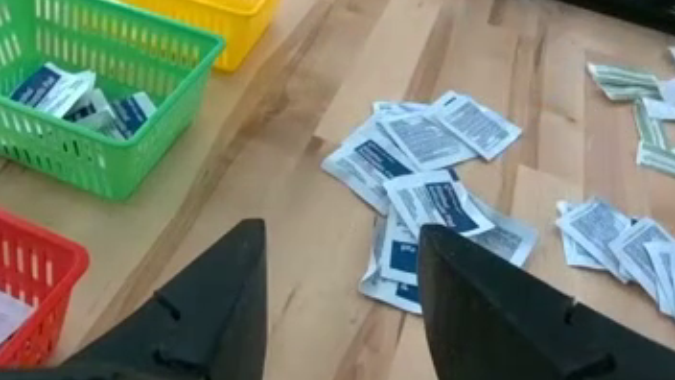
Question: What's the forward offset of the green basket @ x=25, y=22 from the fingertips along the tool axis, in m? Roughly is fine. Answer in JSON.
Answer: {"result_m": 0.31}

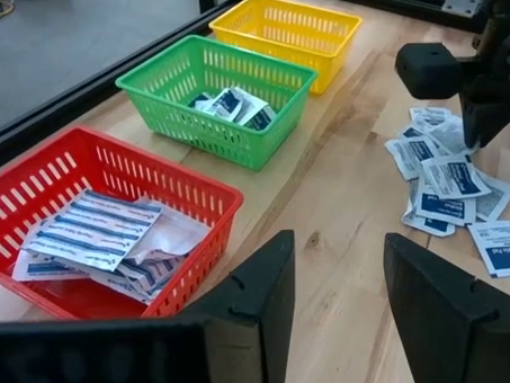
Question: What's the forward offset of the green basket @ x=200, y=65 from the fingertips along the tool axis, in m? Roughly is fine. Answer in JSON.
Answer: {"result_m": 0.32}

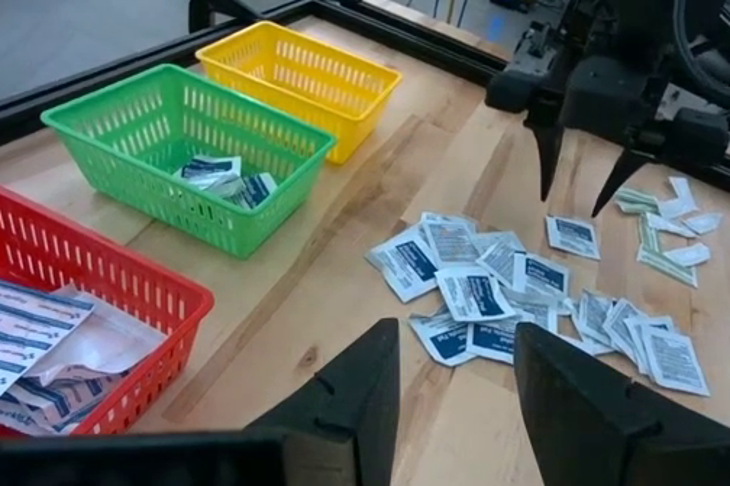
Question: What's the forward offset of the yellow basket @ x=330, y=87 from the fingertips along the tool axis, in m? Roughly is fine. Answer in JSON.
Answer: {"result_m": 0.41}

